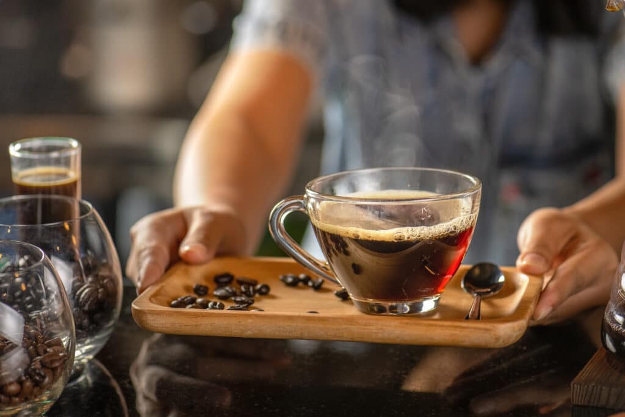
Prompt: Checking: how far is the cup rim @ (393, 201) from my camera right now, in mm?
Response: 643 millimetres

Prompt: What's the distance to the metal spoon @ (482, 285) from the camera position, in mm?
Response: 695 millimetres

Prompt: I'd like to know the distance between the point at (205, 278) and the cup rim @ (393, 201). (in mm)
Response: 151 millimetres

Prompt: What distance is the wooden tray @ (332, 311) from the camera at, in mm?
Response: 680 millimetres

